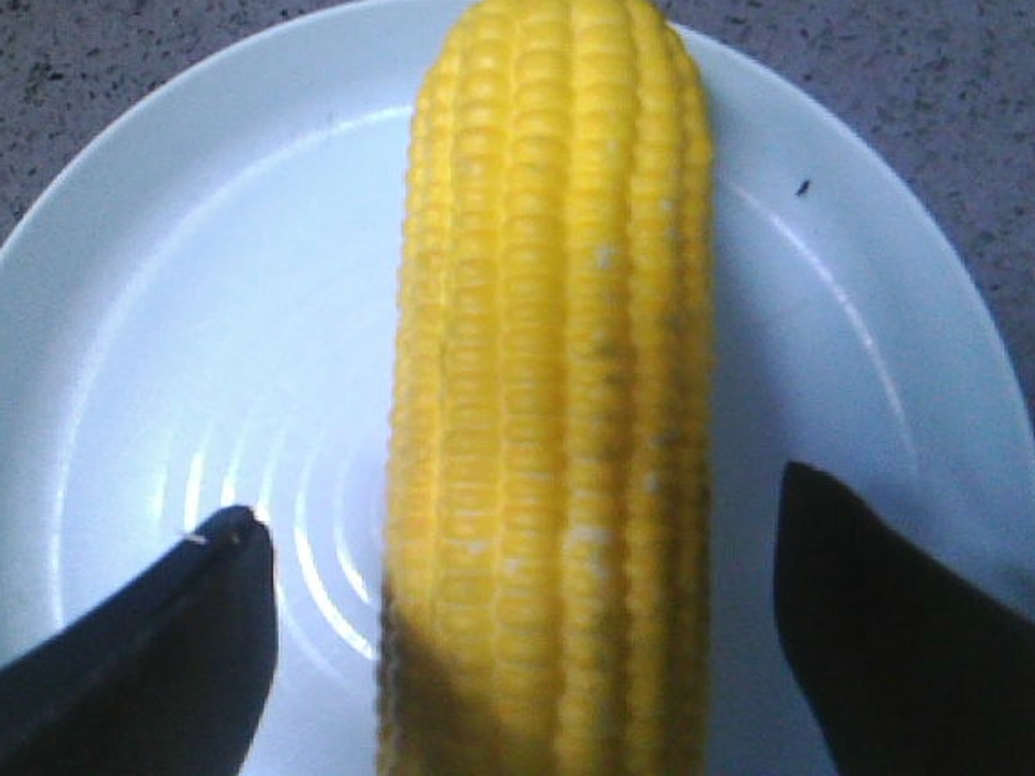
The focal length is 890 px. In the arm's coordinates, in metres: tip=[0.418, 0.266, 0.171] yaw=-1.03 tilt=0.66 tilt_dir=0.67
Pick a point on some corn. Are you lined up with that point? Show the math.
Corn: at (545, 586)
Spot straight below the gripper: (536, 565)
Error right in the image: about 0.002 m
Error up in the image: about -0.002 m
Image right, in the arm's axes = (cos(yaw), sin(yaw)) = (cos(-1.03), sin(-1.03)) = (0.515, -0.857)
Image up, in the arm's axes = (-sin(yaw), cos(yaw)) = (0.857, 0.515)
Move = error right * image right + error up * image up = 0.002 * (0.515, -0.857) + (-0.002) * (0.857, 0.515) = (-0.001, -0.003) m
New position = tip + move = (0.418, 0.266) + (-0.001, -0.003) = (0.417, 0.263) m
Distance to move = sqrt((-0.001)^2 + (-0.003)^2) = 0.003 m
Lined up (within 0.02 m)? 0.003 < 0.02, so yes
